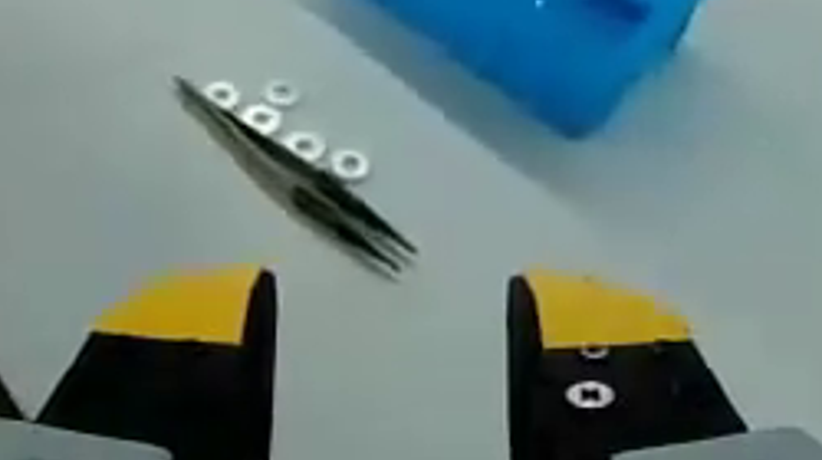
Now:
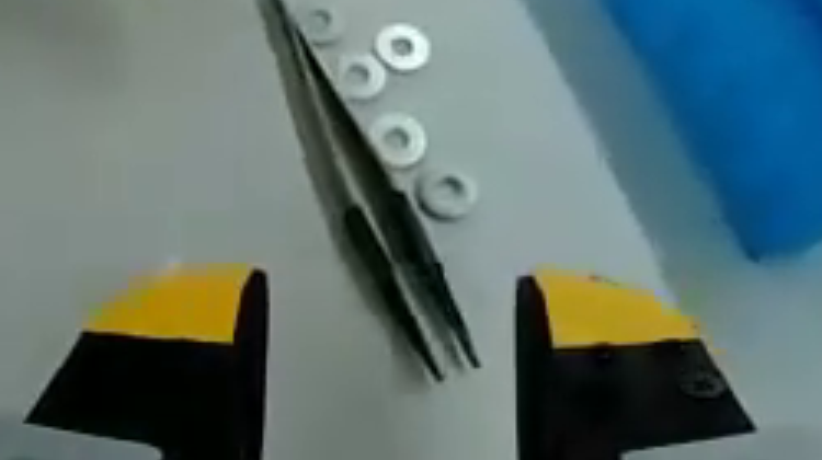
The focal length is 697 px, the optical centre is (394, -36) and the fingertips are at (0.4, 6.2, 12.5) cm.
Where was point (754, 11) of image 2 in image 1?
out of view
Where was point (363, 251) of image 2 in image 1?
[313, 213]
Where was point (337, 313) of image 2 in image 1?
[314, 255]
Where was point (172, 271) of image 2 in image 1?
[173, 273]
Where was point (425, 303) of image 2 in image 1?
[367, 231]
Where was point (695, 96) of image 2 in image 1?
[483, 51]
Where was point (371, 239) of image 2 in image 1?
[314, 201]
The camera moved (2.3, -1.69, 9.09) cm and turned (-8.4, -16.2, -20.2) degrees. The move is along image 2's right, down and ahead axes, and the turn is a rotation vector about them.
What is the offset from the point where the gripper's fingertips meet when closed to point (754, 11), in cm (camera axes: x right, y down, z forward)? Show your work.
Same point in image 1: out of view, so can't triangulate
Depth ≈ 16.8 cm
Right of the camera ≈ 9.6 cm
Down from the camera ≈ 1.3 cm
Offset = (right, down, depth) - fingertips = (9.6, 1.3, 16.8) - (0.4, 6.2, 12.5) = (9.2, -4.9, 4.3) cm
Is that point where the fingertips would close? no
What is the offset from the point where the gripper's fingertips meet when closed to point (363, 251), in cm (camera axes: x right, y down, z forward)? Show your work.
Same point in image 1: (313, 213)
Lens distortion: significant, but it mostly cancels in the depth
Without the rotation = (313, 213) rotated by (8.4, 16.2, 20.2) degrees = (447, 96)
Disparity in y = 96 - 251 = -155 px
Pixels from centre = 96 - (-36) = 132 px
Depth = (focal length × move down - pixels from centre × move ahead) / disparity = (697 × (-1.69) - 132 × 9.09) / (-155) = (-1177.93 - 1199.88) / (-155) = -2377.81 / (-155) = 15.3 cm
Right of the camera ≈ -0.7 cm
Down from the camera ≈ 6.8 cm
Offset = (right, down, depth) - fingertips = (-0.7, 6.8, 15.3) - (0.4, 6.2, 12.5) = (-1.1, 0.6, 2.8) cm
Is that point where the fingertips would close? no
